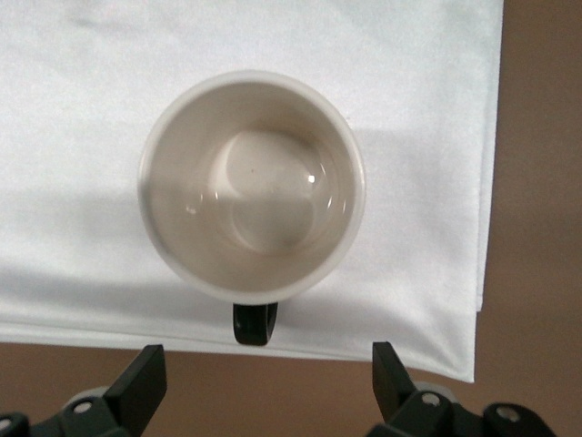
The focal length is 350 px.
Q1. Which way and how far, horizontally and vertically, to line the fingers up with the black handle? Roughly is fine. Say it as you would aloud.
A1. Left: one centimetre; up: one centimetre.

